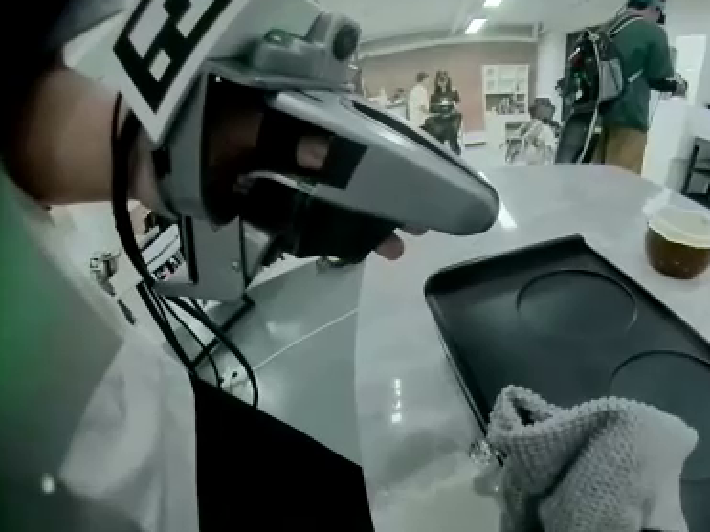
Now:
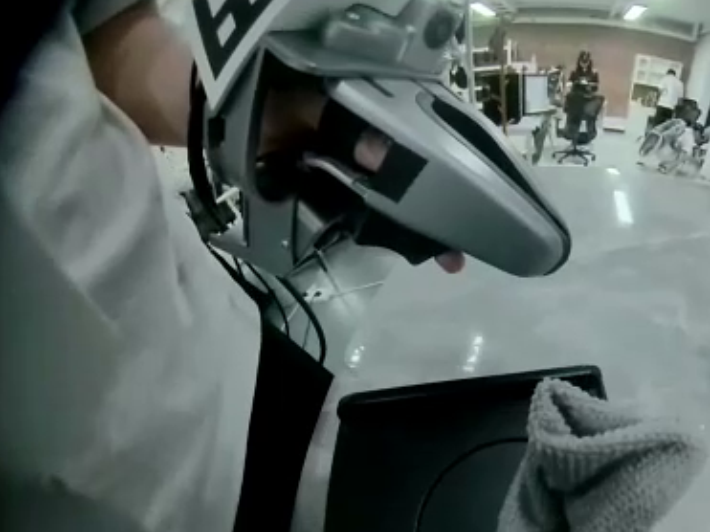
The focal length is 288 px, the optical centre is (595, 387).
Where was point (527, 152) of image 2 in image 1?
hidden
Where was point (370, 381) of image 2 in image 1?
[392, 327]
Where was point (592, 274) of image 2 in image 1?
[530, 232]
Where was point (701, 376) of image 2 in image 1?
[631, 268]
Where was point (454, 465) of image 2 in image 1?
[524, 290]
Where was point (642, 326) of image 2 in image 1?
hidden
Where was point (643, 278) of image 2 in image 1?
[567, 227]
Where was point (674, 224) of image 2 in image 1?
[573, 194]
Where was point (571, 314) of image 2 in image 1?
hidden
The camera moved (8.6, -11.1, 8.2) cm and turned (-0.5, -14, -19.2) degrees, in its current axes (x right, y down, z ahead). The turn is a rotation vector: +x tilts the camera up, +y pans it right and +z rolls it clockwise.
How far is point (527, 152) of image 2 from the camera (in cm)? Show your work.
Same point in image 1: hidden, so can't triangulate
Depth by eye ≈ 213.4 cm
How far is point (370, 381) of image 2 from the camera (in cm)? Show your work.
Same point in image 1: (392, 327)
Lens distortion: too large to triangulate
Depth by eye ≈ 21.3 cm
